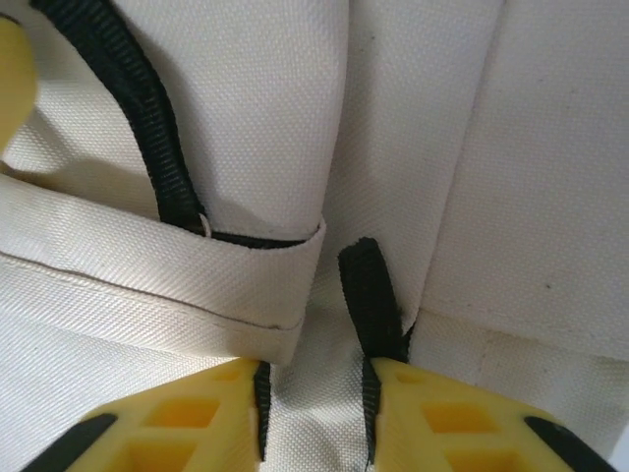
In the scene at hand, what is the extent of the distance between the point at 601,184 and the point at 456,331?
43mm

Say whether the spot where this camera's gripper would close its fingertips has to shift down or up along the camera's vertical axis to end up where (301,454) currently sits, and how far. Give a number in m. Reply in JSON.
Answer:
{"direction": "down", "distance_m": 0.025}

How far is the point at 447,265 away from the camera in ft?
0.285

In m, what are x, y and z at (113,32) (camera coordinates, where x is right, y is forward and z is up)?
(-0.037, 0.072, 0.038)

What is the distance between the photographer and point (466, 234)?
3.33 inches

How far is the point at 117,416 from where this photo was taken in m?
0.063

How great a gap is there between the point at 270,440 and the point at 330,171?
0.071 metres

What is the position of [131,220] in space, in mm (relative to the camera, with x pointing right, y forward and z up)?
(-37, 78, 3)

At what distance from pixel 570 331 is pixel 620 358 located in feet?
0.044

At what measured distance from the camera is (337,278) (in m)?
0.091

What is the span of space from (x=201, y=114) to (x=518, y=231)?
0.069 meters

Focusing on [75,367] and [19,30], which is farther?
[75,367]

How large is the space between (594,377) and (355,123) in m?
0.079

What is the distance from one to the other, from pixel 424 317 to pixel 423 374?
16 millimetres

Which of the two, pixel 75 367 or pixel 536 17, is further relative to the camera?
pixel 75 367

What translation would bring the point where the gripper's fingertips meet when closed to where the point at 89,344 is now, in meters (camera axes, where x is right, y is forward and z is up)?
(-0.062, 0.011, 0.004)

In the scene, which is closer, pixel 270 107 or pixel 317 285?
pixel 270 107

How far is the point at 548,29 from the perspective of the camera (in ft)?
0.240

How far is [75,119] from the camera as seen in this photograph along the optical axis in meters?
0.087

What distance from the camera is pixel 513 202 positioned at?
0.081m

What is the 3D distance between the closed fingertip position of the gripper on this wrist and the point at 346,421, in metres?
0.014

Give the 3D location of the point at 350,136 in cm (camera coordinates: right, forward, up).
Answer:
(0.8, 8.2, 2.1)

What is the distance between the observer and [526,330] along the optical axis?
8.6cm

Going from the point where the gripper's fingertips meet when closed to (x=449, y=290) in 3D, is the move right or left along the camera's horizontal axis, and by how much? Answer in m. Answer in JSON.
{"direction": "right", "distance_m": 0.030}

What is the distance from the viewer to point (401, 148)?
81mm
